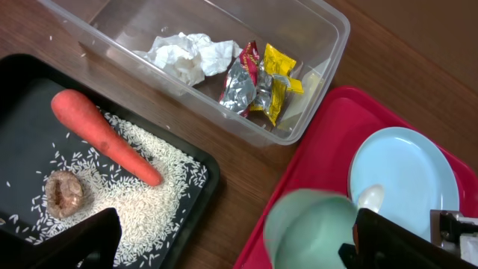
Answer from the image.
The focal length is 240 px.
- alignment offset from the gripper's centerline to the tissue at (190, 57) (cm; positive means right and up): -6, +3
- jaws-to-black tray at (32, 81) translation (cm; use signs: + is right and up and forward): -25, +0, +22
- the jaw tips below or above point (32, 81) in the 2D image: below
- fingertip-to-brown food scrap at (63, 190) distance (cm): 25
